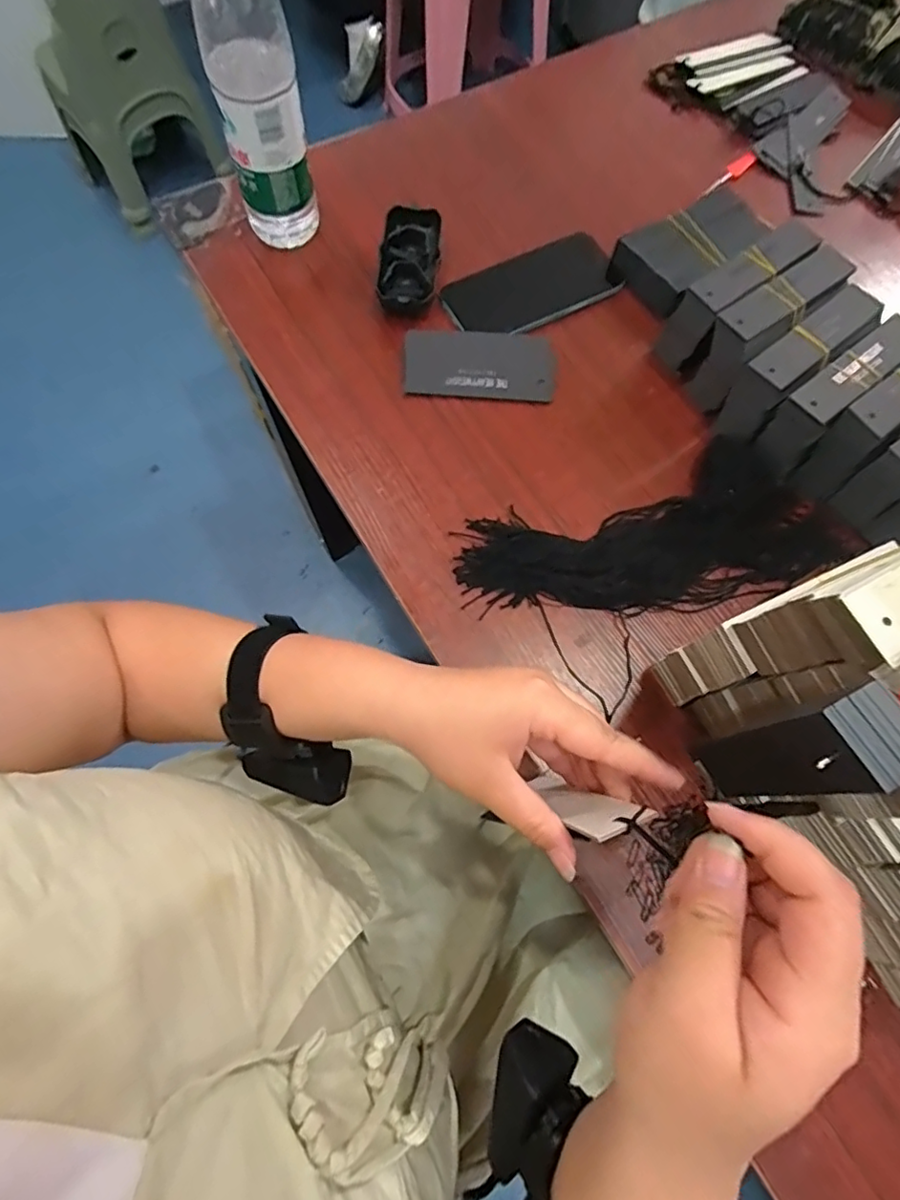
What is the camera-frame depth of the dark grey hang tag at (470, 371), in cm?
50.2
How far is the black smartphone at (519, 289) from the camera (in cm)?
52.6
